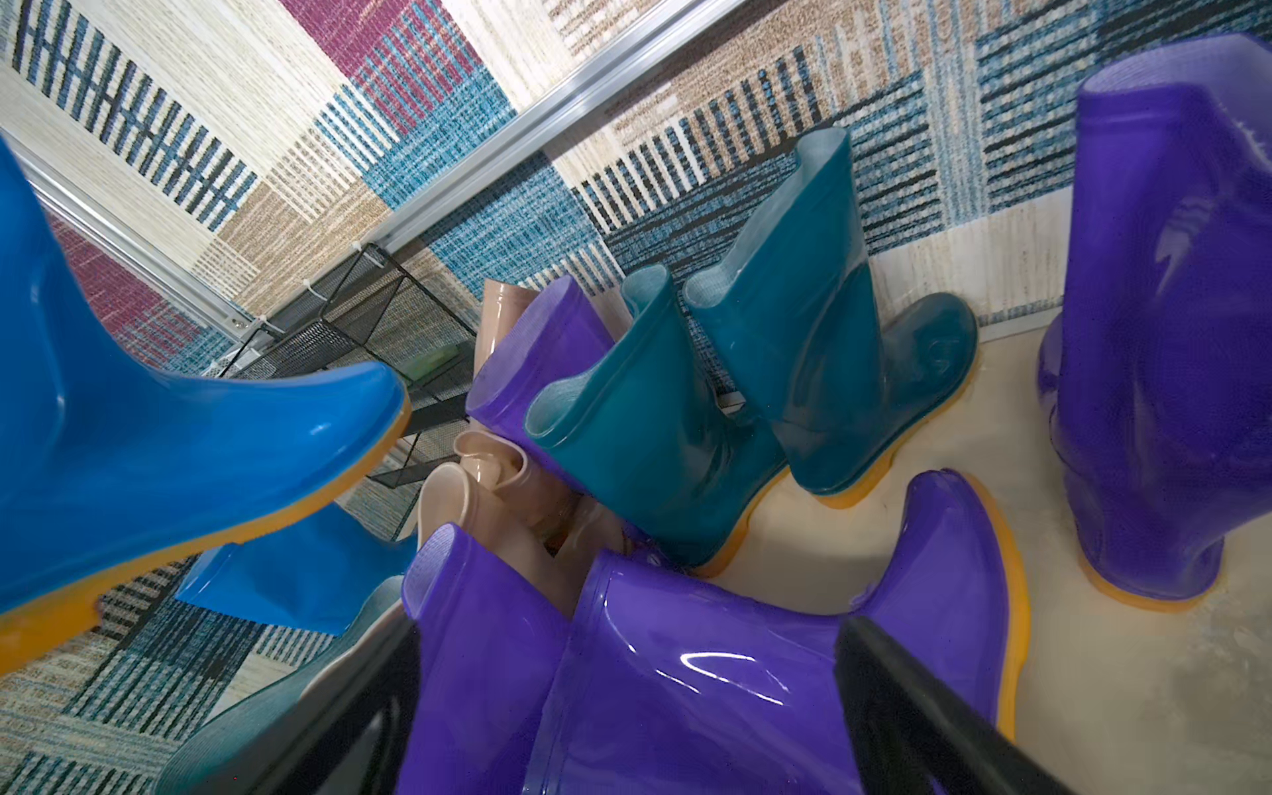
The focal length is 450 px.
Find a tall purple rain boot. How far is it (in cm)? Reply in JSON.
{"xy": [1155, 366], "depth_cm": 20.2}
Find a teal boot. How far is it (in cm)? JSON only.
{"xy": [845, 385], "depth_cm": 37.0}
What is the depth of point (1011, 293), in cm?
45.8
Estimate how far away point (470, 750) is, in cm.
23.5
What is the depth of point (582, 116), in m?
0.396
